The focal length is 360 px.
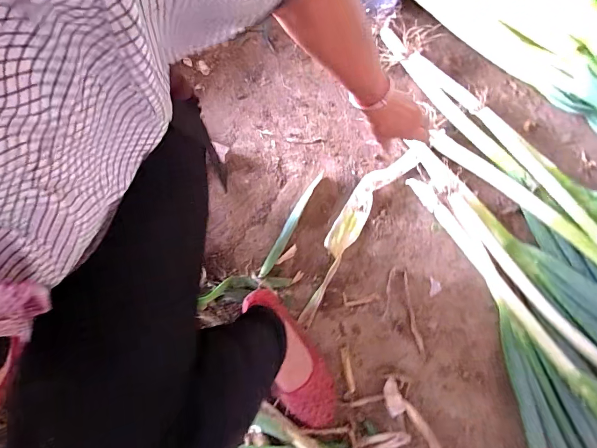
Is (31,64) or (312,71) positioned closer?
(31,64)

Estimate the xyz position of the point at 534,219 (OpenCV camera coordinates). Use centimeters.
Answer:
(41.6, -0.8, 64.7)

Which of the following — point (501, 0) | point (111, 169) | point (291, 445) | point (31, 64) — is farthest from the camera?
point (501, 0)

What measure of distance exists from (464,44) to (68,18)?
76.7 cm

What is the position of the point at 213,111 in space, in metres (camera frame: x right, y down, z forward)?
(-0.171, -0.227, 0.724)

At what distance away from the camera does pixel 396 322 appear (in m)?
0.64

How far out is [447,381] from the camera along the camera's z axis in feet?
2.02

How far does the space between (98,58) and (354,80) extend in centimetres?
29.7

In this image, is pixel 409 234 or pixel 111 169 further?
pixel 409 234

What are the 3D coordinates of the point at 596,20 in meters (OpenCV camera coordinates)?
(0.454, -0.311, 0.559)

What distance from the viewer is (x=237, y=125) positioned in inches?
28.29

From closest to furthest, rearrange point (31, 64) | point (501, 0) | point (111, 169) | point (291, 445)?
point (31, 64), point (111, 169), point (291, 445), point (501, 0)

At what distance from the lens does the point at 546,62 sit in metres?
0.63

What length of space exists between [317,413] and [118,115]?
542mm

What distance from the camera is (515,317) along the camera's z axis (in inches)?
24.54

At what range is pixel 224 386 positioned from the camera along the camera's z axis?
0.34 meters

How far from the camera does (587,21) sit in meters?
0.57

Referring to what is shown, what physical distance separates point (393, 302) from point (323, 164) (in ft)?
0.93

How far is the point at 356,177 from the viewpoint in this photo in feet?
2.25

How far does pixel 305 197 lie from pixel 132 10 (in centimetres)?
56.1

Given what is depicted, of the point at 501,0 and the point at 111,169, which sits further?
the point at 501,0

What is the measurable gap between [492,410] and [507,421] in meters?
0.03

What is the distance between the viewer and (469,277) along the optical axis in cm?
65.3
